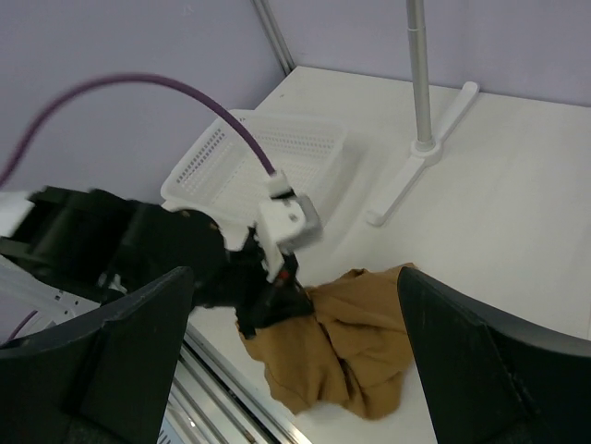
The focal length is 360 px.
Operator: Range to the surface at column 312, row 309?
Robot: 42.8 centimeters.
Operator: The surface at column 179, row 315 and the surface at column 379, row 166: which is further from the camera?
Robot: The surface at column 379, row 166.
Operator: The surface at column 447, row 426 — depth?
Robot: 10.2 centimeters.
